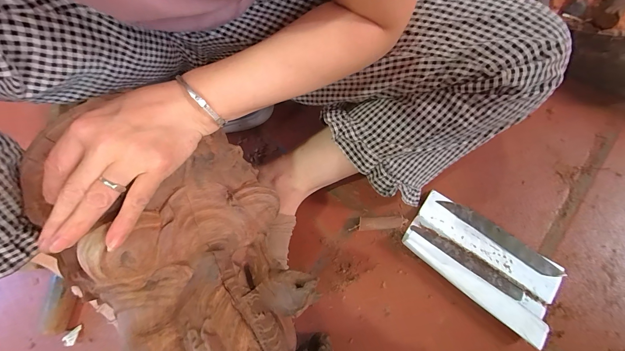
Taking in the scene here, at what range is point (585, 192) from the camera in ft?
1.456

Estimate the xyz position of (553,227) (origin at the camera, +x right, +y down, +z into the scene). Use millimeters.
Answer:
(367, 80, 431)

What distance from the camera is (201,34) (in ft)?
1.118

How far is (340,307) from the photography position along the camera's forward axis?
1.340ft

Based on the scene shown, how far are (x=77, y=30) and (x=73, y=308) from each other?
38.2 centimetres

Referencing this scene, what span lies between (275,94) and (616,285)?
1.793 ft

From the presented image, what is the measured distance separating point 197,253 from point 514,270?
42.8cm

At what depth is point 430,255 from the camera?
400mm

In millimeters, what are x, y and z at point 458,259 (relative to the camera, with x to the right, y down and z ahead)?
(215, 124, 417)

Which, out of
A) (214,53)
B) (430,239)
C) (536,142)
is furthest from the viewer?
(536,142)

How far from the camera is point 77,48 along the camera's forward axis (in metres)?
0.252

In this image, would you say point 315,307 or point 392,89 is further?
point 315,307

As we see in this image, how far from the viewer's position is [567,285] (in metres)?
0.402

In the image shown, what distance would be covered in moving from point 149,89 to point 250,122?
0.794 ft

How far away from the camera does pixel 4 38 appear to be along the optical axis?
20.5cm

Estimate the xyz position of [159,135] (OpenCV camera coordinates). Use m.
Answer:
(-0.122, -0.032, 0.226)

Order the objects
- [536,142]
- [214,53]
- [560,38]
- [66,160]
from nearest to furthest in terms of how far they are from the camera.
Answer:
[66,160]
[560,38]
[214,53]
[536,142]

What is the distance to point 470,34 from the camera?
11.31 inches

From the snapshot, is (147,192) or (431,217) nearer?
(147,192)

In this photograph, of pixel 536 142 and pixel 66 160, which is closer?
pixel 66 160

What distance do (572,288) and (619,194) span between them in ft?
0.589

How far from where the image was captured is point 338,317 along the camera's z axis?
1.325ft

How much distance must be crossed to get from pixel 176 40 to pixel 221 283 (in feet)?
0.951
